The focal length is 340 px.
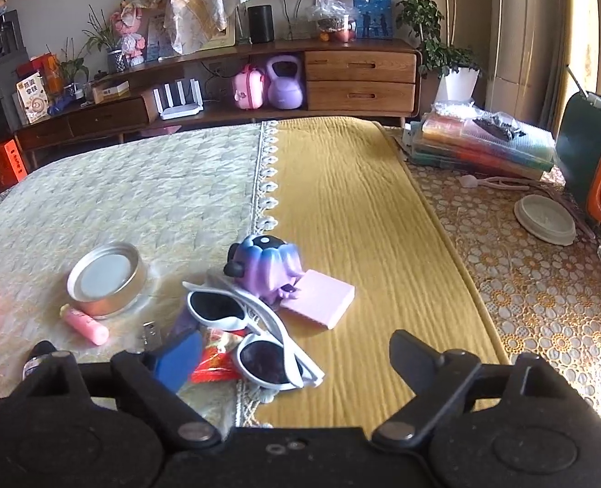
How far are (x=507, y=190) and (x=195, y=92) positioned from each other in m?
1.69

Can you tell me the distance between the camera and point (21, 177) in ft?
5.59

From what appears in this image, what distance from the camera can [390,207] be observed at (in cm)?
34.5

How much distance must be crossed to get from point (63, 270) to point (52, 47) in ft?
7.64

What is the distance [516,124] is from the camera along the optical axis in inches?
14.38

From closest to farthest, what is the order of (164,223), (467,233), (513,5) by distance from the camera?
(467,233) → (164,223) → (513,5)

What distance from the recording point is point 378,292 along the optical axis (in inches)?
10.25

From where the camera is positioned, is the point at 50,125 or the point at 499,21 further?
the point at 50,125

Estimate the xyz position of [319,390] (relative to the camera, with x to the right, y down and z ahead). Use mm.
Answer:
(12, 92, 200)

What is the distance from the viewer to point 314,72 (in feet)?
4.54

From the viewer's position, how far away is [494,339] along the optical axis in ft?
0.70

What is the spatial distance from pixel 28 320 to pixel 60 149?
89.96 inches

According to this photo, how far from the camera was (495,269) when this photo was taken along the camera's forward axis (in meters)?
0.27

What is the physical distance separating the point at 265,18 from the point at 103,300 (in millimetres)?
1684

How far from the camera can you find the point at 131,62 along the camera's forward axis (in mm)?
1571

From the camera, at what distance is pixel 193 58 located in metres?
1.45

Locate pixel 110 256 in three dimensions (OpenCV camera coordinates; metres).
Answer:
(-0.177, 0.010, 0.282)

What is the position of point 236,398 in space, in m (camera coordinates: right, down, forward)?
(-0.041, 0.097, 0.197)

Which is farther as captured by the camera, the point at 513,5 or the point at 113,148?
the point at 513,5

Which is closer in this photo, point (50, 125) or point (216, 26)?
point (216, 26)

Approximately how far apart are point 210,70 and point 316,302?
1866 mm

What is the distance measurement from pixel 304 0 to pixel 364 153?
59.63 inches

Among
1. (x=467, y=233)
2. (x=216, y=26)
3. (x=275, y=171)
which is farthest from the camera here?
(x=216, y=26)
